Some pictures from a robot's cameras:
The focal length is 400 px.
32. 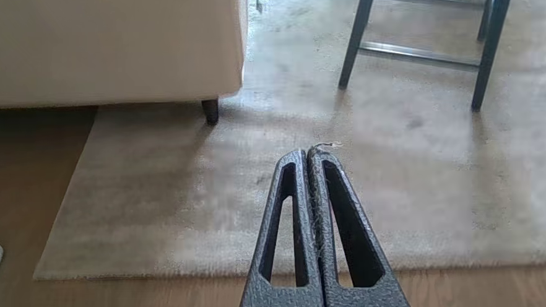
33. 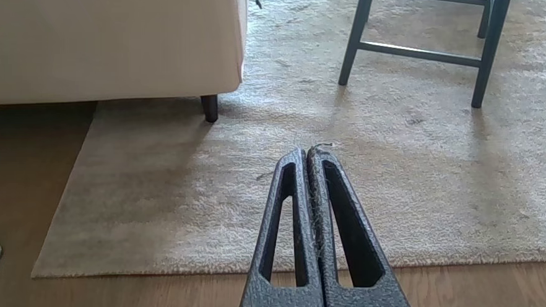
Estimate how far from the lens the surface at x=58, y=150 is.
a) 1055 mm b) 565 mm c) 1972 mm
a
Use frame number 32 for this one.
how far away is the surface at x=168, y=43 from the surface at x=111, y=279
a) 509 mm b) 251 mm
a
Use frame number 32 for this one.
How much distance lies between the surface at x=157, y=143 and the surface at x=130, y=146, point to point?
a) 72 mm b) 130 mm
a
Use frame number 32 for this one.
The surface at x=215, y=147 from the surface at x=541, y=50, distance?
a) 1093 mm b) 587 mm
a
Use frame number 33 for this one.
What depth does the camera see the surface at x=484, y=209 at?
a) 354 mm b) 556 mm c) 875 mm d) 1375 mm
c
